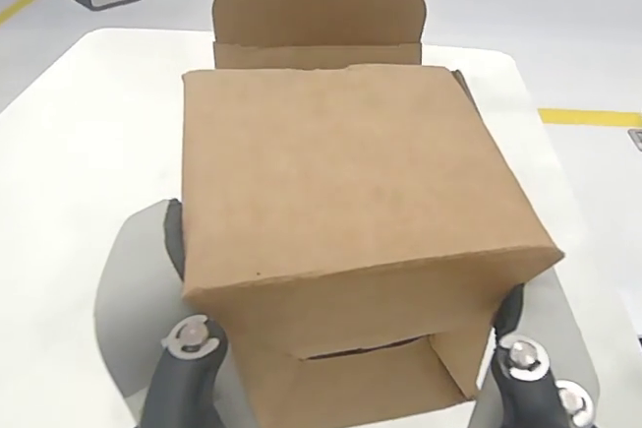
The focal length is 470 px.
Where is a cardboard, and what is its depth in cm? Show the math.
Position in the image: (362, 226)
Edges: (186, 256), (552, 243)
Apparent size = √((552 - 186)² + (256 - 243)²) = 366 px
Real size ≈ 7.6 cm
Distance = focal length × real size / apparent size = 470 × 7.6 / 366 = 9.8 cm
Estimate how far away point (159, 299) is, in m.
0.090
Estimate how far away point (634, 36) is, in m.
2.156
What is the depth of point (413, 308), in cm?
10.7
